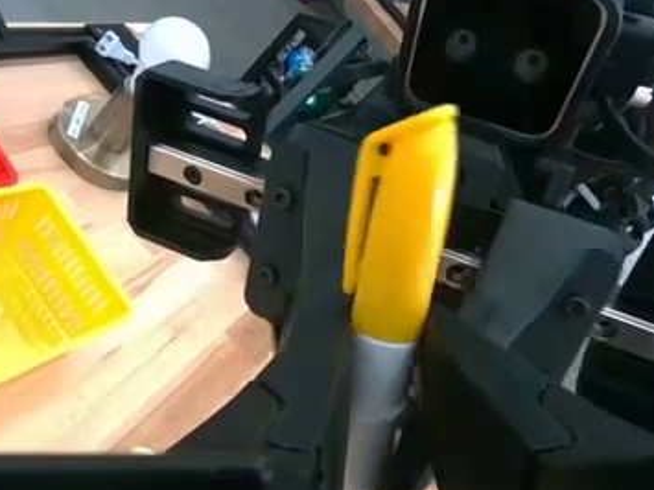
| camera depth of point (630, 280) (inches) | 6.4 |
| camera depth of the yellow cap at (397, 210) (inches) | 3.7 |
| camera depth of point (524, 282) (inches) | 5.3 |
| camera depth of point (472, 48) (inches) | 6.1 |
| camera depth of point (198, 251) (inches) | 7.6 |
| camera depth of point (314, 439) (inches) | 2.4 |
| farther of point (199, 6) and point (26, 115) | point (199, 6) |
